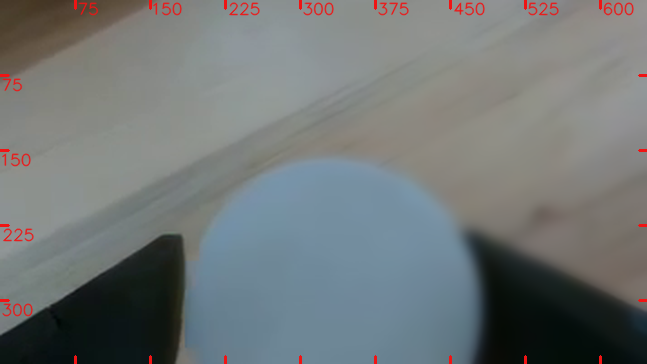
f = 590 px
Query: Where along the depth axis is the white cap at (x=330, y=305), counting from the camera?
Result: 9.6 cm
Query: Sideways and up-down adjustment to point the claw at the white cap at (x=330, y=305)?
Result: Right by 0.1 cm and down by 0.0 cm
